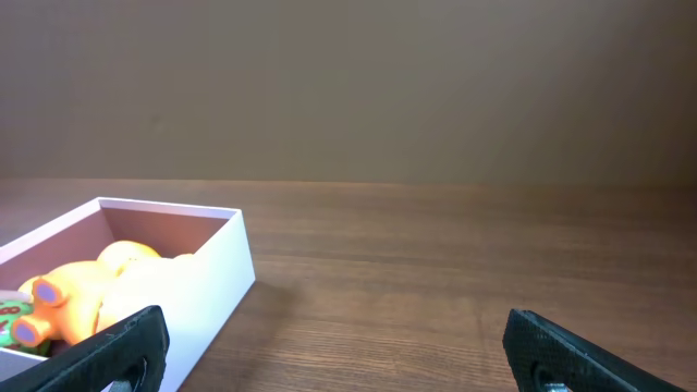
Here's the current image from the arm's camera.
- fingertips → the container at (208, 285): 252 millimetres.
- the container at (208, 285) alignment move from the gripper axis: Left 122 millimetres and down 131 millimetres.
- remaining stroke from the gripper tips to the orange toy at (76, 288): 153 millimetres.
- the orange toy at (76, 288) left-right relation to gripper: Left.
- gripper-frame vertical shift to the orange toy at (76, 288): Down 115 millimetres.
